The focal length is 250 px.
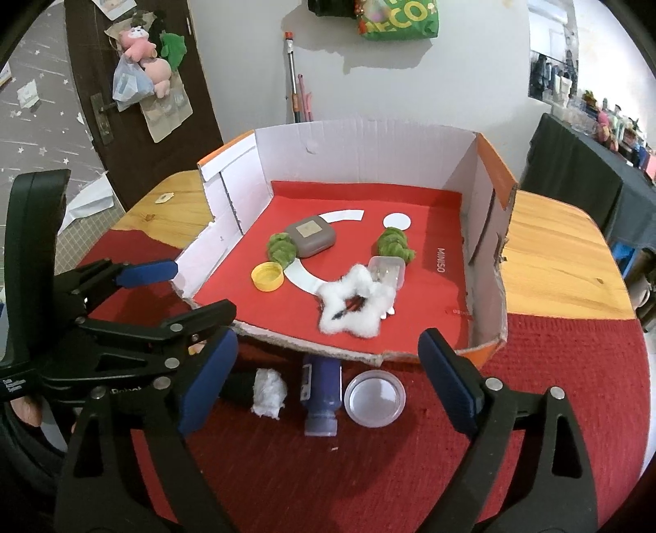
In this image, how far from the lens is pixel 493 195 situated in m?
0.17

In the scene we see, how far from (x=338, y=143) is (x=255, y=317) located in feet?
0.70

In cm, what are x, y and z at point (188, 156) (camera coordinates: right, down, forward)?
(-80.1, -61.0, 121.8)

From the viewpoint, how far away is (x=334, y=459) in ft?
0.42

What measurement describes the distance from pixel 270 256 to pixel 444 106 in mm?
1139

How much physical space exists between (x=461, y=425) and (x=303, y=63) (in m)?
1.37

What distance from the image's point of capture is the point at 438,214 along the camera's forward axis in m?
0.28

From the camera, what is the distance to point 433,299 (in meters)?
0.20

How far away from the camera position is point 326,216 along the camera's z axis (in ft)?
1.01

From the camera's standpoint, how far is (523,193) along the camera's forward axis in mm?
312

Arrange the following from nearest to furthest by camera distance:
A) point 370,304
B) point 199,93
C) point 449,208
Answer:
point 370,304 → point 449,208 → point 199,93

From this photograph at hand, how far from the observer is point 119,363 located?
0.08 meters

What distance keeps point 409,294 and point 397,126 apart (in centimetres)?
17.9

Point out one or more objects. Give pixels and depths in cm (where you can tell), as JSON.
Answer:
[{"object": "white fluffy star", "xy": [355, 301], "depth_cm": 20.1}, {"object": "grey case", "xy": [314, 237], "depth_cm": 25.5}, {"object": "clear lid", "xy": [375, 399]}, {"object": "white cotton wad", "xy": [269, 392], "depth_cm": 15.1}, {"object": "wooden table", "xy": [554, 263]}, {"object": "purple bottle", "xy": [322, 396], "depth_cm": 14.3}]

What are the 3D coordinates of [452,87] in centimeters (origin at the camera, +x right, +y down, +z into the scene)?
(56.4, -78.1, 82.7)

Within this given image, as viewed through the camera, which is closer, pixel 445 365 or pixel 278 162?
pixel 445 365

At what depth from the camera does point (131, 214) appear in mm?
457

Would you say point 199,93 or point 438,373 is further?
point 199,93
